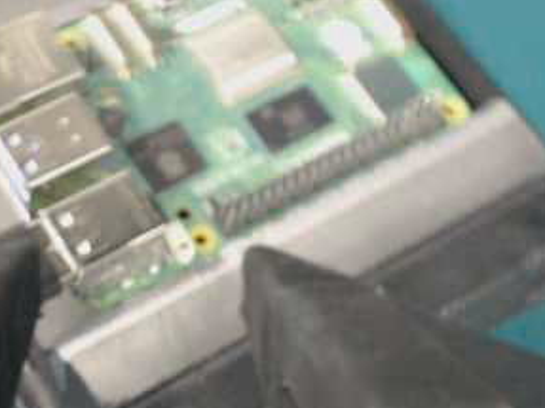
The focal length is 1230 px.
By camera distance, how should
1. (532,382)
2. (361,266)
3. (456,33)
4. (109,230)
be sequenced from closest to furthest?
(532,382) < (109,230) < (361,266) < (456,33)

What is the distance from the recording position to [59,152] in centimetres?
21.3

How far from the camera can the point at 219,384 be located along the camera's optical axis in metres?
0.221

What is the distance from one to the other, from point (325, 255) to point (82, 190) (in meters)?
0.046

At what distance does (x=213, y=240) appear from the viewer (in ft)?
0.740

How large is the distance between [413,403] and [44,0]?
17.5 cm

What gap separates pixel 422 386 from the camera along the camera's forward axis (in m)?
0.092

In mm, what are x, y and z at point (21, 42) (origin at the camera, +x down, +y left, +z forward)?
(-30, 46, 225)

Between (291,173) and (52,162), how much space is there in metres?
0.046

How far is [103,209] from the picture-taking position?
209 mm

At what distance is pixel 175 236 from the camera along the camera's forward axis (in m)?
0.221

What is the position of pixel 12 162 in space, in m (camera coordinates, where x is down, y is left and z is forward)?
(-0.007, 0.045, 0.212)

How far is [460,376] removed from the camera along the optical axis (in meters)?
0.095

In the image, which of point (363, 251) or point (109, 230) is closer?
point (109, 230)

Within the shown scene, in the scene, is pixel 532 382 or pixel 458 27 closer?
pixel 532 382

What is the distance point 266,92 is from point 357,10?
2.8cm

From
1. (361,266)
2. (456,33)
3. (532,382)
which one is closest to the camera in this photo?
(532,382)

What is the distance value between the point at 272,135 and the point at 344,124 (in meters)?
0.015

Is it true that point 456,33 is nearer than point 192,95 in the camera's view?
No

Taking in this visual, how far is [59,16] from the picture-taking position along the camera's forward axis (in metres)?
0.244

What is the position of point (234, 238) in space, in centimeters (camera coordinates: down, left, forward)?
(0.6, 0.7, 22.7)

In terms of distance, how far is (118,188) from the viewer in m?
0.211

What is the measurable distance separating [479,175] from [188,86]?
5.8 centimetres
